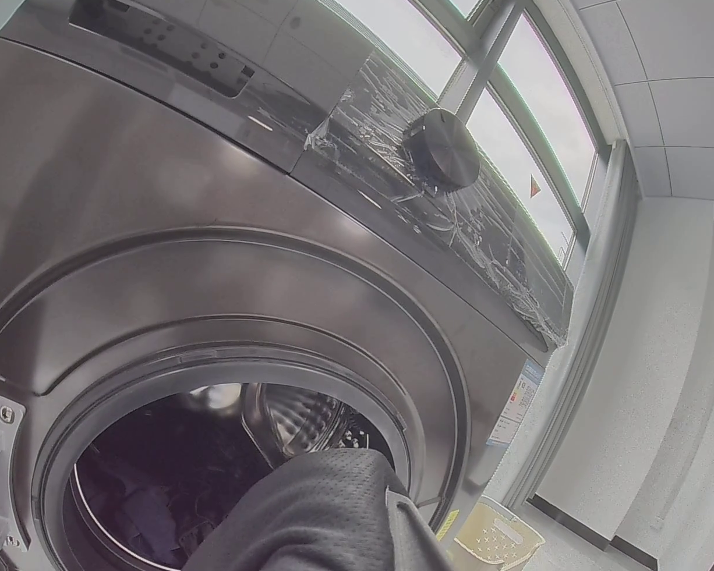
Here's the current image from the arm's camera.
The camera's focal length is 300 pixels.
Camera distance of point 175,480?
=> Somewhere near 0.311 metres.
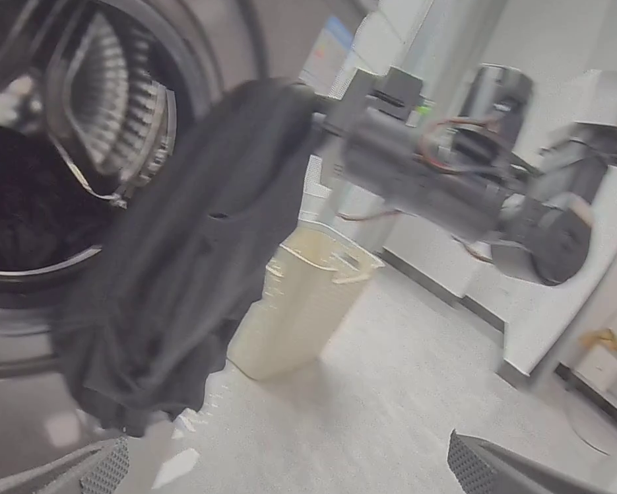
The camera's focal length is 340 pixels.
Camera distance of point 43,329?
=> Somewhere near 0.285 metres.
